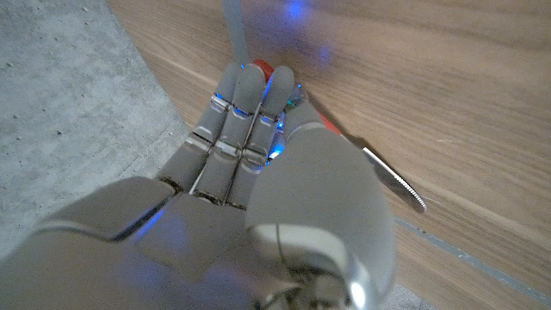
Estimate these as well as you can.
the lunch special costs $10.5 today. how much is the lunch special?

$10.5

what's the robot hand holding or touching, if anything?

it seems to be at a knife with a red handle, though the fingers hide part of it.

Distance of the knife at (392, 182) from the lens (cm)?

That's 18.7 cm.

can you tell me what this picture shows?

a grey robotic hand with jointed fingers is next to a knife with a red handle and a serrated blade, over a wood-grain surface.

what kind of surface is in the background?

it's a brown wood-grain surface, with a mottled grey area beside it.

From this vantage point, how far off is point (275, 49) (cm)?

Its depth is about 15.3 cm.

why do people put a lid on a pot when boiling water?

it traps the heat so the water boils faster.

